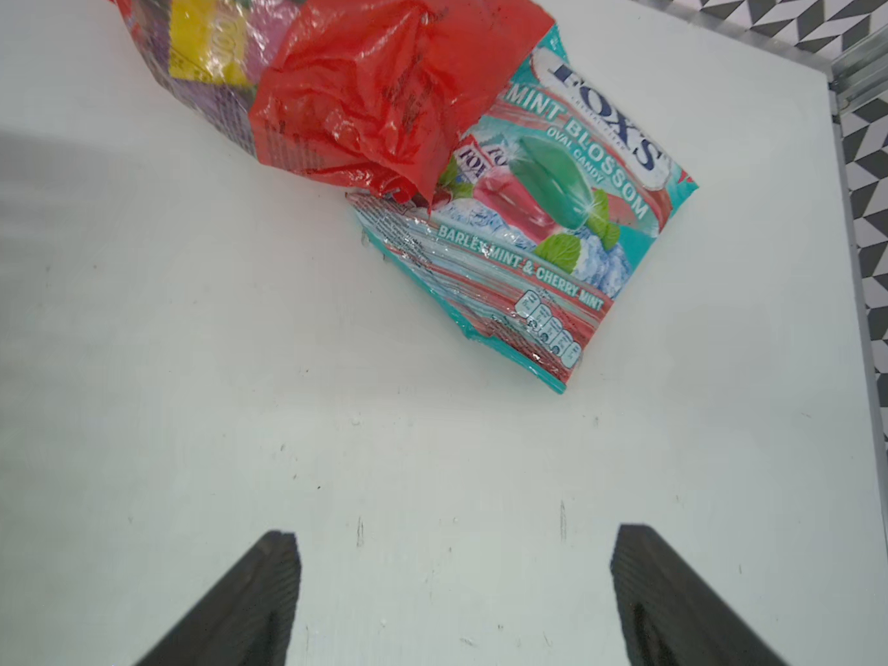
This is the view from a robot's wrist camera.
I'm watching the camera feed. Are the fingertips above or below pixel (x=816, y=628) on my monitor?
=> Above
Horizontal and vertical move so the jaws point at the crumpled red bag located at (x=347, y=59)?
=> Left 3.1 cm, up 8.9 cm
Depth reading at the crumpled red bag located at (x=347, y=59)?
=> Approx. 16.3 cm
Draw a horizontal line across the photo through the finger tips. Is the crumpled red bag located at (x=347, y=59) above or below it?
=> Above
